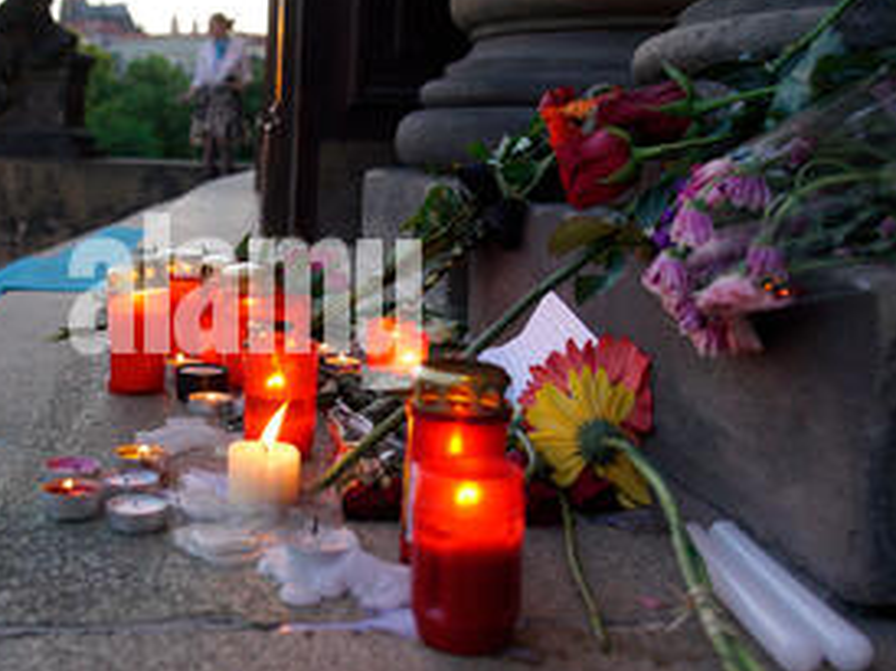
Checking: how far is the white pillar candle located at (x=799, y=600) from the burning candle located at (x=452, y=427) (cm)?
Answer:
22.7
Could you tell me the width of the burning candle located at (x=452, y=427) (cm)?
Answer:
6.2
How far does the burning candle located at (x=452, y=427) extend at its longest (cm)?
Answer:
12.3
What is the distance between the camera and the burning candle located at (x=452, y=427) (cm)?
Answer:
87.1
